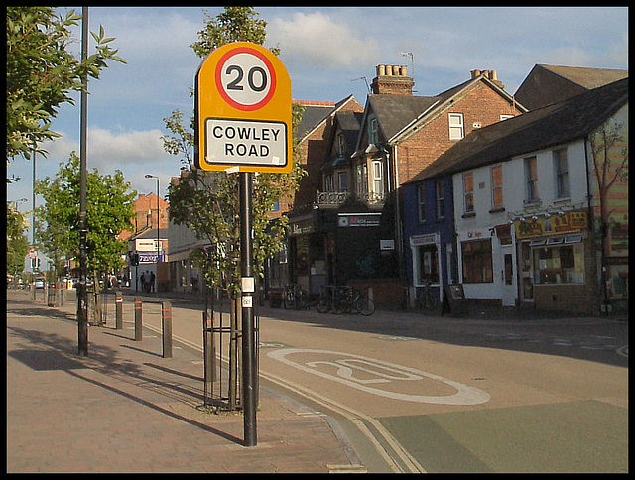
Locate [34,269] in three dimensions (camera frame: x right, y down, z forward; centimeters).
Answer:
(-1749, 181, 4631)

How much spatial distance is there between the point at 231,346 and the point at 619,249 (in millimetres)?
18676

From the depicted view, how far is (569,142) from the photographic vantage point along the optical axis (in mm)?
24812

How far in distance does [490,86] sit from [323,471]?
34323mm

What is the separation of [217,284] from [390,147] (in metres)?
27.4

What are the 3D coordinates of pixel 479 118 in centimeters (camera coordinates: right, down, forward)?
(811, -608, 3750)

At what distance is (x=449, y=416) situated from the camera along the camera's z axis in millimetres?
8734

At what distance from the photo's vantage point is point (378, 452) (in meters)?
7.07

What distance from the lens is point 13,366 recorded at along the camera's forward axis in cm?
1323

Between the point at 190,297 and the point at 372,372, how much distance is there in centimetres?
4068

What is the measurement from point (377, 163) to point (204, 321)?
1131 inches

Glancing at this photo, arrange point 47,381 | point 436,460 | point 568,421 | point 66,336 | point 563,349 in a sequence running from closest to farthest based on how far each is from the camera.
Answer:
point 436,460 < point 568,421 < point 47,381 < point 563,349 < point 66,336

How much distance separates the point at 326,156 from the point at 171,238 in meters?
34.2

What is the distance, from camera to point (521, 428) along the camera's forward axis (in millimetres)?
7914

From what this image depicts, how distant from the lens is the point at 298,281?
39625 mm

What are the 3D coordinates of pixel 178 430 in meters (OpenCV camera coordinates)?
(-1.43, 1.96, 7.69)

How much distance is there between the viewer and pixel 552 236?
25.4 m

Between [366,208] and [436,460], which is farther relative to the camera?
[366,208]

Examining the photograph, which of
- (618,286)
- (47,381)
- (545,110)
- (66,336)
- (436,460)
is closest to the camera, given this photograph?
(436,460)

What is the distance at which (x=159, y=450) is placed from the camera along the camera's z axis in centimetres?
682

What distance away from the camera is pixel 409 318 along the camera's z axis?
25.3m

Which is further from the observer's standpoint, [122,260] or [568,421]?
[122,260]
